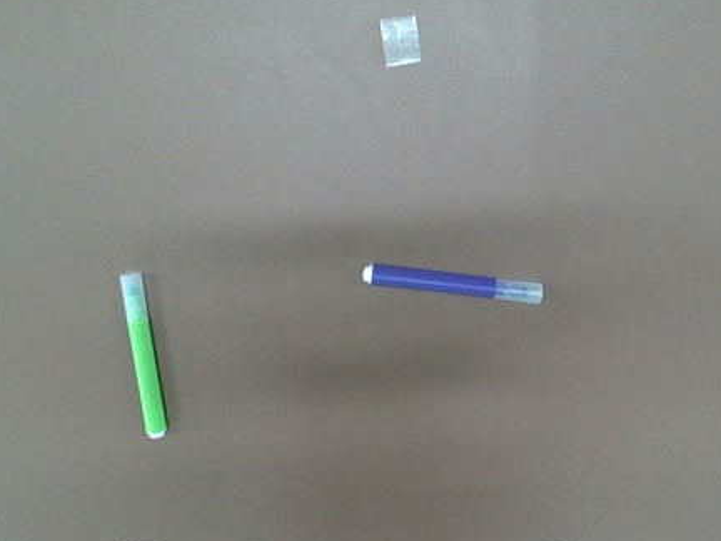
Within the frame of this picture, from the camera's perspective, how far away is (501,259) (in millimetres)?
472

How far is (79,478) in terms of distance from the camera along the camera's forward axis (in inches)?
20.86

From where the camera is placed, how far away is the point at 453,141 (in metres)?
0.45

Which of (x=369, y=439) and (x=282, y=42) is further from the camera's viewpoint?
(x=369, y=439)

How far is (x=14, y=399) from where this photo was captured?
51.6 centimetres

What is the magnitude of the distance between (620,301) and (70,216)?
0.41m

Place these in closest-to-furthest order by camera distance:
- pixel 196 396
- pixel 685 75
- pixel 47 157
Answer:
pixel 685 75 < pixel 47 157 < pixel 196 396

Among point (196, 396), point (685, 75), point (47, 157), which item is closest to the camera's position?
point (685, 75)

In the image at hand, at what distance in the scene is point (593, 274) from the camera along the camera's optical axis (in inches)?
18.53

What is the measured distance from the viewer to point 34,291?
49.4 centimetres

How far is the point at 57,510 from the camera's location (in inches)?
21.17

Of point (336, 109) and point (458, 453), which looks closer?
point (336, 109)

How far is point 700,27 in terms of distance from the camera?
0.43 m

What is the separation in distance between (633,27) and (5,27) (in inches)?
16.40

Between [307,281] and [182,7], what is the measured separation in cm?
20.0

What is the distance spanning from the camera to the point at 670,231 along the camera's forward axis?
18.15 inches

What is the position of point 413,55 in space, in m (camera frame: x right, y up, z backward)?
(0.036, 0.143, -0.443)

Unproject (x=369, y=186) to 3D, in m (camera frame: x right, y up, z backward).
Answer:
(0.007, 0.059, -0.464)

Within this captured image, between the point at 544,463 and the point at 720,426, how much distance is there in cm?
14.3

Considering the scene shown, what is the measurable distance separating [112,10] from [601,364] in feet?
1.40

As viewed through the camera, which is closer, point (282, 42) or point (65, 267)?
point (282, 42)

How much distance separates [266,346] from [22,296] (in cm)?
18.4

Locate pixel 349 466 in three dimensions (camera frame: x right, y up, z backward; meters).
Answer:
(-0.009, -0.159, -0.516)
